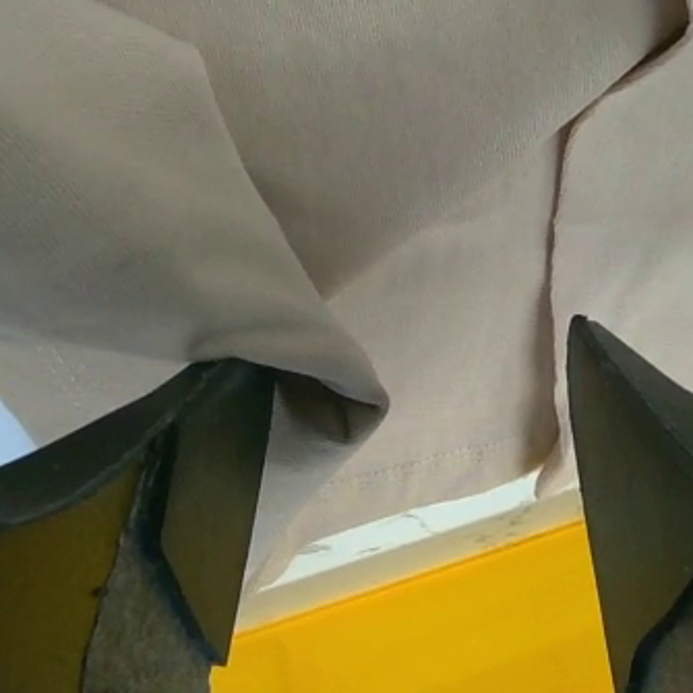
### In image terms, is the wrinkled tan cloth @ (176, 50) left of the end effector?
yes

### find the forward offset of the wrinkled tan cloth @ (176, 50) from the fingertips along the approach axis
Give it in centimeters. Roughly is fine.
2

